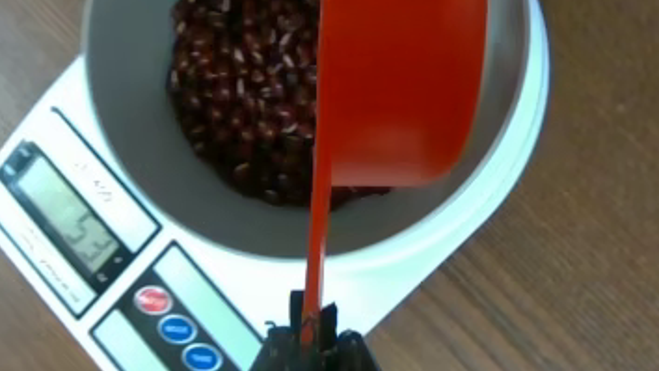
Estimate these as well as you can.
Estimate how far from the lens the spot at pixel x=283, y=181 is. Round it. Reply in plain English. 7 inches.
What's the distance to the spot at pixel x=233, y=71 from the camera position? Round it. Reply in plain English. Somewhere near 7 inches.
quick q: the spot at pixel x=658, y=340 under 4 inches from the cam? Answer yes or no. no
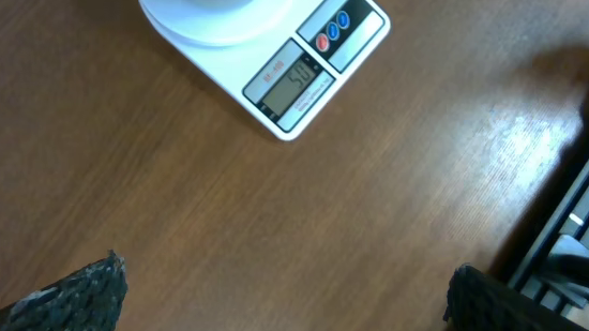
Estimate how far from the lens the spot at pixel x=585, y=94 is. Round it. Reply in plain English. 14 inches.
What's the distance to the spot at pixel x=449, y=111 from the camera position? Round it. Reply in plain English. Somewhere near 13 inches.
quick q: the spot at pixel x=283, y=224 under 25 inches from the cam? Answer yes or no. yes
